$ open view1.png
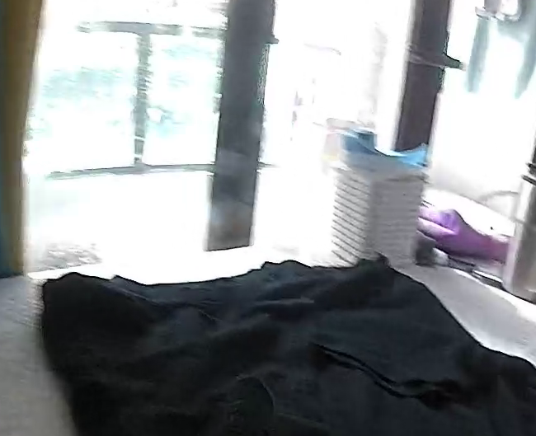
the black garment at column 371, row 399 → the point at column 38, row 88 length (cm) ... 46.9
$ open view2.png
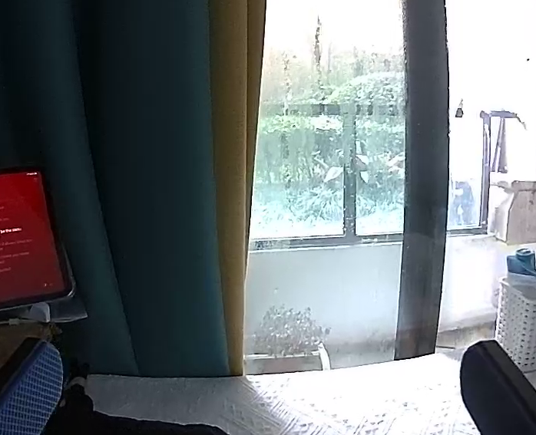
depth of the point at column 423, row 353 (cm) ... 75.5
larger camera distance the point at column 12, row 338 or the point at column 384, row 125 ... point at column 384, row 125
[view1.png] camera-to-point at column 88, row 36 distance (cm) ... 53.5
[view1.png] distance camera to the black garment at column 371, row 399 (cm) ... 33.7
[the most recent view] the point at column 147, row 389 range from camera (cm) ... 58.3
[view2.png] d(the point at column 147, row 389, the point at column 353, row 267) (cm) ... 35.8
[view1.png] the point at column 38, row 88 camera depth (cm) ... 52.2
